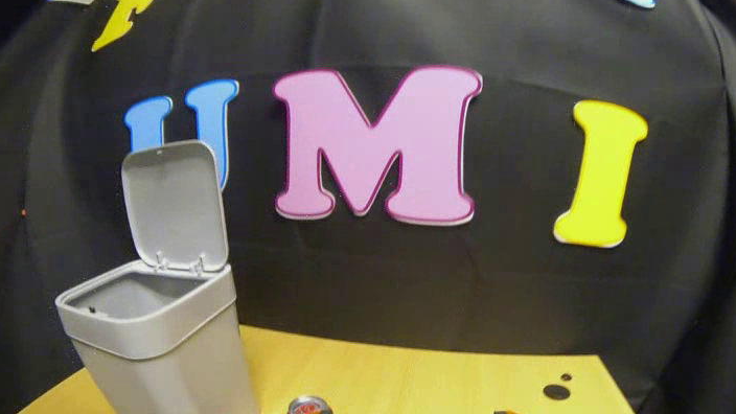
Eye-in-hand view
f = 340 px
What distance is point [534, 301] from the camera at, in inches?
23.4 in
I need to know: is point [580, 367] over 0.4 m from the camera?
yes
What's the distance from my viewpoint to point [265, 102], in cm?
61.0 cm
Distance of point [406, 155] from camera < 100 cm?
yes
